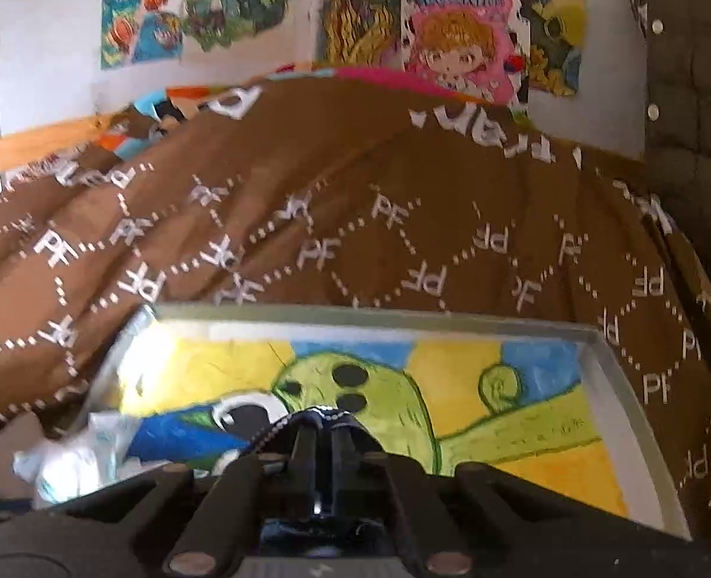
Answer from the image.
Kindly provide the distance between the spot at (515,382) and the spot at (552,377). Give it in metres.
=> That's roughly 0.032 metres.
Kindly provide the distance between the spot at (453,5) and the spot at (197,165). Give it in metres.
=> That's roughly 0.640 metres.
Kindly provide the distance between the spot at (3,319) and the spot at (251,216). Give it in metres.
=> That's roughly 0.227 metres.
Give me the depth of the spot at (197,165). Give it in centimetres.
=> Its depth is about 41.1 centimetres.
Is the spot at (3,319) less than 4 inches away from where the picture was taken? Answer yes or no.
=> No
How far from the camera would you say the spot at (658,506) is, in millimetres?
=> Close to 198 millimetres.
